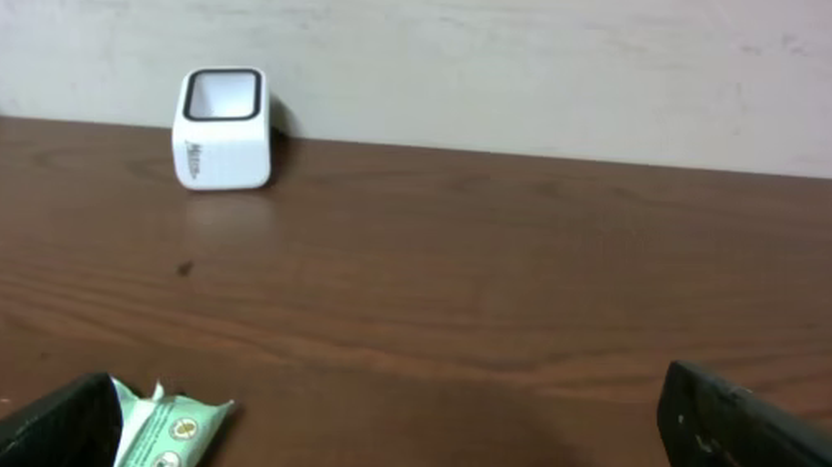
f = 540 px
Up or down from the gripper's aim in the wrist cam: how far to the long green package @ 170,421?
0.121 m down.
right of the claw: the long green package @ 170,421?
Nope.
What depth would a depth sensor at the camera report for the long green package @ 170,421?
About 0.253 m.
